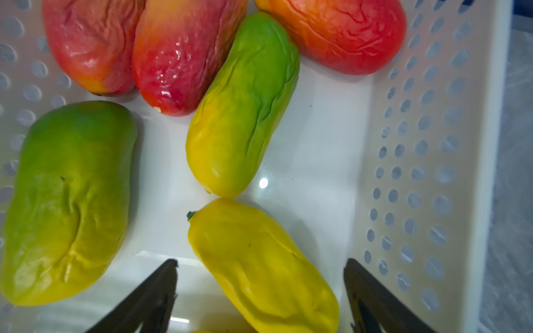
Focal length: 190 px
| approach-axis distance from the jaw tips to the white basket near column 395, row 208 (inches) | 1.3 |
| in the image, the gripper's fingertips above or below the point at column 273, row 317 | above |
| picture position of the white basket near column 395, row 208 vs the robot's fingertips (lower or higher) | higher |
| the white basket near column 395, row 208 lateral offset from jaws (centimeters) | right: 8.5 |
